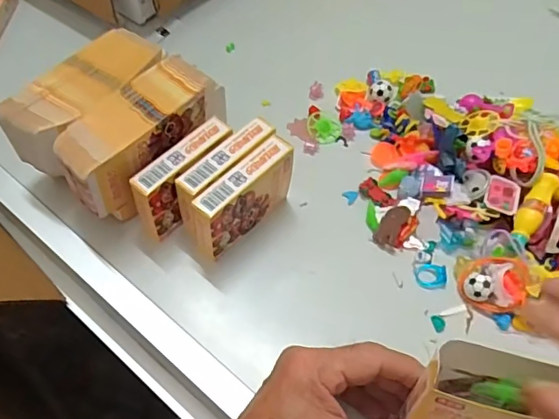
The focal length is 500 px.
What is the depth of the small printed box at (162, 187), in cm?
40.4
